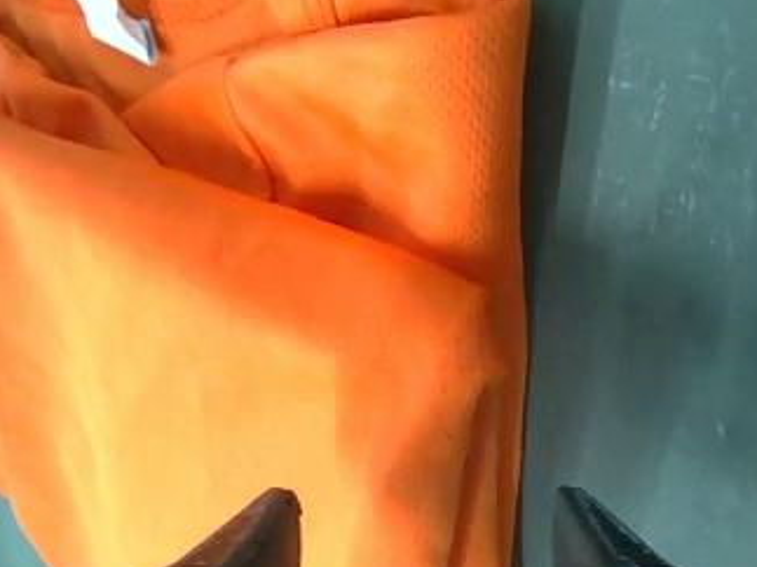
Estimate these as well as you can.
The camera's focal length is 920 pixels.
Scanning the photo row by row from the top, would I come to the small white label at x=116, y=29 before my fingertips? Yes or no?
Yes.
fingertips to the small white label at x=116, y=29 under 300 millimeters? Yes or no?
Yes
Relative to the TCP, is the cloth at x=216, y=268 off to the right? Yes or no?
No
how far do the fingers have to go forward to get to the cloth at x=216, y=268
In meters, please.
0.050 meters ahead.
